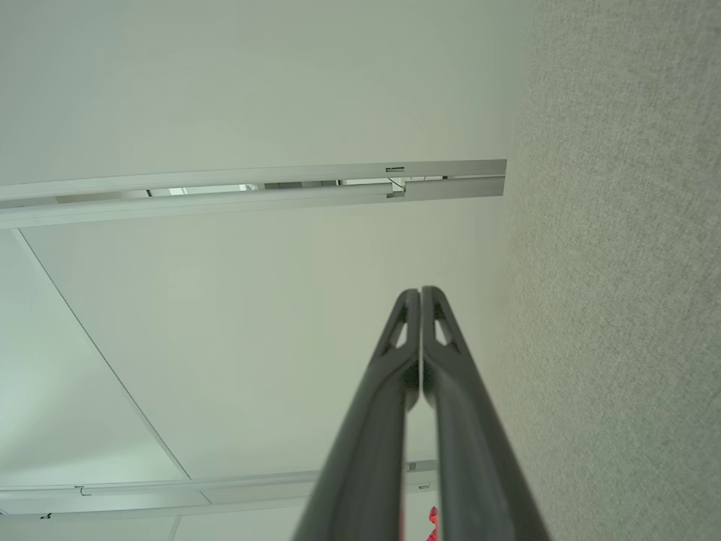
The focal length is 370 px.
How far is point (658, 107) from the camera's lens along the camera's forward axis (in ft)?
0.508

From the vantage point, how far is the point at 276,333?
90.6 cm

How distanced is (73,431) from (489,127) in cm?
128.5

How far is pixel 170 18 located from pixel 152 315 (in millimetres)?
579

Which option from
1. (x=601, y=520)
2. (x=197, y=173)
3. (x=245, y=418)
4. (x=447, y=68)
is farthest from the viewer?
(x=245, y=418)

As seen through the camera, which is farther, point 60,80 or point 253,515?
point 253,515

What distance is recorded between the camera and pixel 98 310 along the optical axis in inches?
33.31

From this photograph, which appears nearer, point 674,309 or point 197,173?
point 674,309

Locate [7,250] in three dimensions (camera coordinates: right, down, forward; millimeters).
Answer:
(-671, -38, 760)

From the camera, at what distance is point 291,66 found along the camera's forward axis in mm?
627

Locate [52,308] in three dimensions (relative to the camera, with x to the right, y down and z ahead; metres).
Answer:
(-0.640, 0.079, 0.831)

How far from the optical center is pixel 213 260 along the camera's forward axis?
2.603 feet

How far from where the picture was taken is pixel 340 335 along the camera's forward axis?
91.8 centimetres

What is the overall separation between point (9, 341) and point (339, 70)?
92.8 centimetres

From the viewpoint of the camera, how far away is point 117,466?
1.147 m

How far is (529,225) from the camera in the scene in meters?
0.318

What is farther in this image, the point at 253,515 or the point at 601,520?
the point at 253,515

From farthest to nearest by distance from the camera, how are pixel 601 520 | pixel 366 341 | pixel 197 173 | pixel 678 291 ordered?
1. pixel 366 341
2. pixel 197 173
3. pixel 601 520
4. pixel 678 291

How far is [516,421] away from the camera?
0.365 metres

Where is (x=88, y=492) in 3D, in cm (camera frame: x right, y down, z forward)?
(-83.9, 68.8, 121.2)

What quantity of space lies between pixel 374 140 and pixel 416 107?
95 millimetres

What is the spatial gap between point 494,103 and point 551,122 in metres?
0.417

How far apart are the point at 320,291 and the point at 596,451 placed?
0.678m
